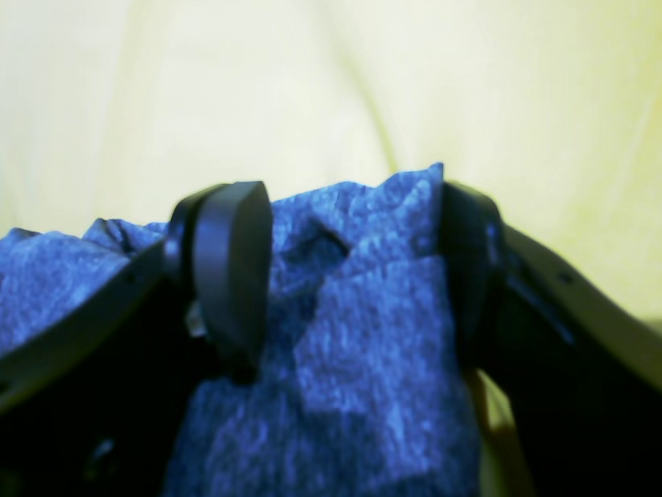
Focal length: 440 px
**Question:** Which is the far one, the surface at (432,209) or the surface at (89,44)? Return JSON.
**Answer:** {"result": "surface at (89,44)"}

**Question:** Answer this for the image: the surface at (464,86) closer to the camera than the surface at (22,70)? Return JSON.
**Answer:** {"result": true}

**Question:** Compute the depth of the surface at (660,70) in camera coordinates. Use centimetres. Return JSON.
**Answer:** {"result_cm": 9.0}

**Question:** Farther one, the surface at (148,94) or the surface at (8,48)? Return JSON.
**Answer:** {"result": "surface at (8,48)"}

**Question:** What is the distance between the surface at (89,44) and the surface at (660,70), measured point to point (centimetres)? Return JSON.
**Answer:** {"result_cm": 28.0}

